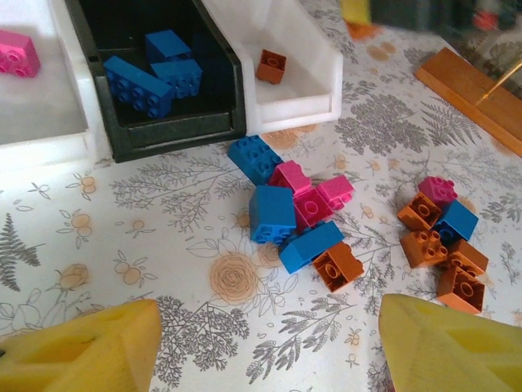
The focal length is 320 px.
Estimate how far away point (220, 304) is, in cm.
24.5
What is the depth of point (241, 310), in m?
0.25
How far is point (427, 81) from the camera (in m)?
0.50
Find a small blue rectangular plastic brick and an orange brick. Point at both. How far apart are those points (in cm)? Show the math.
Small blue rectangular plastic brick: at (253, 155), depth ≈ 30.5 cm
Orange brick: at (338, 267), depth ≈ 25.5 cm
Gap across the image ≈ 11.9 cm
Depth gap = 30.5 − 25.5 = 5.0 cm
Distance = √(gap across the image² + depth gap²) = √(11.9² + 5.0²) = 12.9 cm
